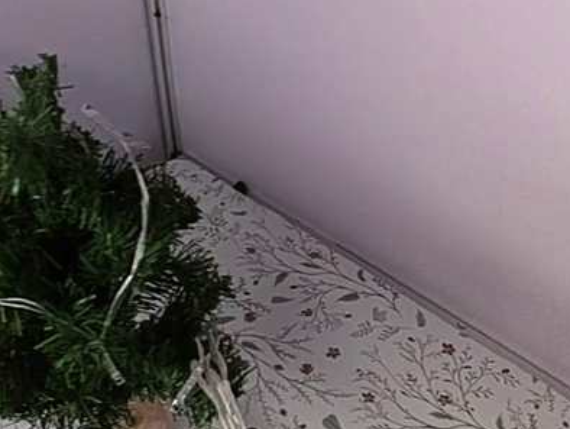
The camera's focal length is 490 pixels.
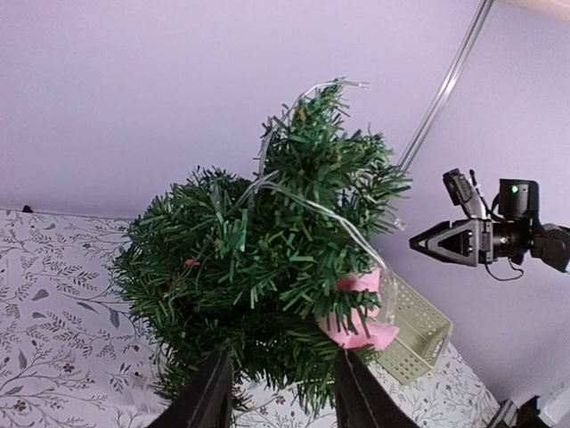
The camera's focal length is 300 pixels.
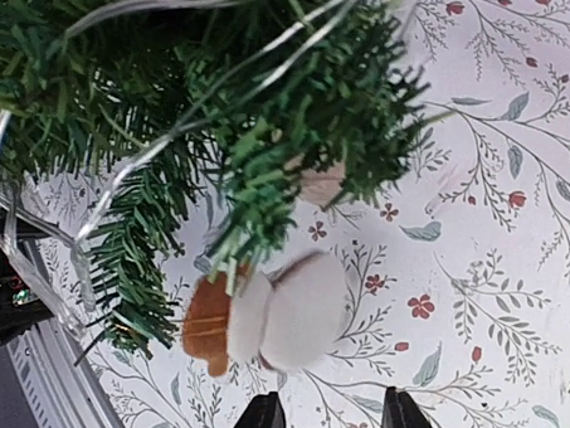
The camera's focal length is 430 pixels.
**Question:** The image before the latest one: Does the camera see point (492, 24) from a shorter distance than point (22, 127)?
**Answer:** No

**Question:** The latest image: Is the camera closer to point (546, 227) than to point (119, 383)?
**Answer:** Yes

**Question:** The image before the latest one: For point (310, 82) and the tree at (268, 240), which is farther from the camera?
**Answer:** point (310, 82)

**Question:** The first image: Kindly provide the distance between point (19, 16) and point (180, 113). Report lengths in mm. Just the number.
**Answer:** 362

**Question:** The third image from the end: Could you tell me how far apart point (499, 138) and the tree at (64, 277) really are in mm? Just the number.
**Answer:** 435

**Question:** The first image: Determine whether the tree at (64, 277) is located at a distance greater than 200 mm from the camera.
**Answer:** Yes

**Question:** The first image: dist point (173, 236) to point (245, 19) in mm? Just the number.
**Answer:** 485

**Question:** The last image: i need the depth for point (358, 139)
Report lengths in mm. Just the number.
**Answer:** 90

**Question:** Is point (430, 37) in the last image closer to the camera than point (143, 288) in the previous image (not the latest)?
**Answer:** No

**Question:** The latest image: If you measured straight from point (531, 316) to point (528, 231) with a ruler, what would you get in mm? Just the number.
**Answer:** 54

